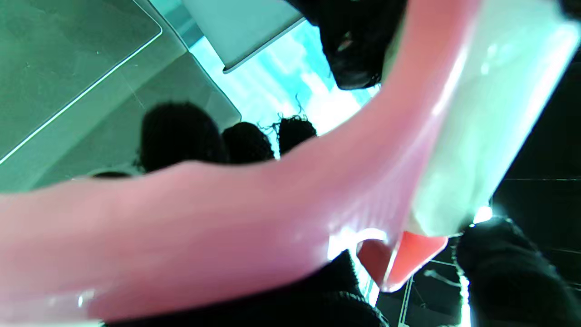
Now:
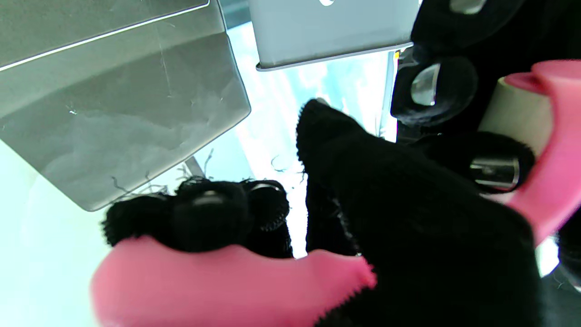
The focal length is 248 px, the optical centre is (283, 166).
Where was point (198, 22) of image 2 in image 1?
[158, 52]
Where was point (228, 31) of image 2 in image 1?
[191, 49]
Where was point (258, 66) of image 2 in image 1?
[224, 70]
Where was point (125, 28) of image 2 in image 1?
[93, 85]
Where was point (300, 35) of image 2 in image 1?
[248, 20]
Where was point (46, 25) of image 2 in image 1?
[22, 110]
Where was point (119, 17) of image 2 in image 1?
[83, 76]
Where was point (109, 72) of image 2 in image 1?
[93, 130]
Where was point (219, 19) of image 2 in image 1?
[177, 42]
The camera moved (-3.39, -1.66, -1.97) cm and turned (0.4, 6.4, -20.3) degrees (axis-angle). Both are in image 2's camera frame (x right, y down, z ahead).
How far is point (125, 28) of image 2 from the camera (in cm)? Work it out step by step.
In image 1: (93, 85)
Lens distortion: small
Without the rotation = (93, 85) rotated by (-0.4, -6.4, 20.3) degrees = (91, 8)
Shift in x = 91 - 125 = -34 px
Pixels from centre = 91 - 283 = -192 px
Depth = (focal length * move right - pixels from centre * move ahead) / shift = (248 * (-3.39) - (-192) * (-1.97)) / (-34) = (-840.72 - 378.24) / (-34) = -1218.96 / (-34) = 35.9 cm
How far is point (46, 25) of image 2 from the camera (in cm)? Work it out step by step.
In image 1: (22, 110)
Lens distortion: small
Without the rotation = (22, 110) rotated by (-0.4, -6.4, 20.3) degrees = (0, 1)
Shift in x = 0 - 46 = -46 px
Pixels from centre = 0 - 283 = -283 px
Depth = (focal length * move right - pixels from centre * move ahead) / shift = (248 * (-3.39) - (-283) * (-1.97)) / (-46) = (-840.72 - 557.51) / (-46) = -1398.23 / (-46) = 30.4 cm
